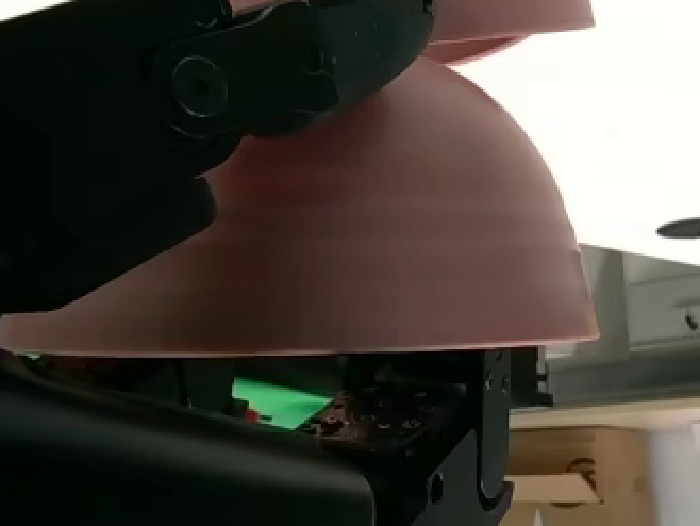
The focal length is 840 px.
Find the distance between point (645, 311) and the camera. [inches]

72.8 inches or so.

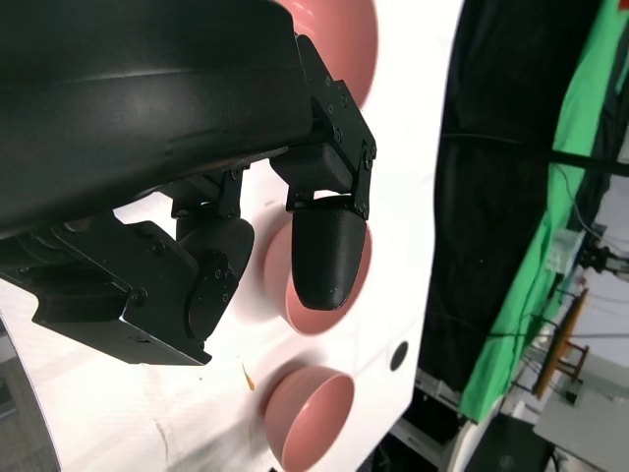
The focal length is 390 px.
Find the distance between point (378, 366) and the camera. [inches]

25.7 inches or so.

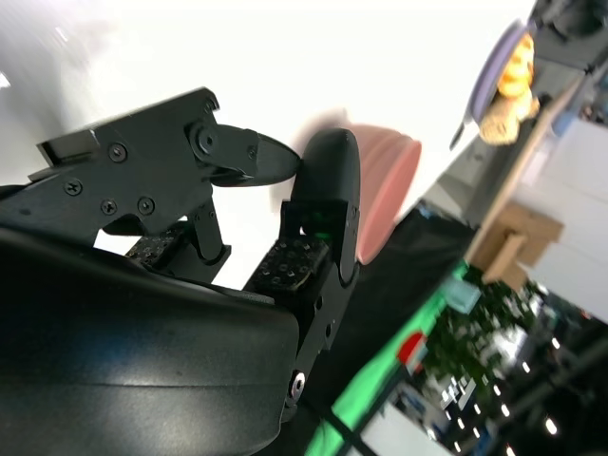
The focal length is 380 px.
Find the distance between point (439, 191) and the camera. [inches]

80.4 inches or so.

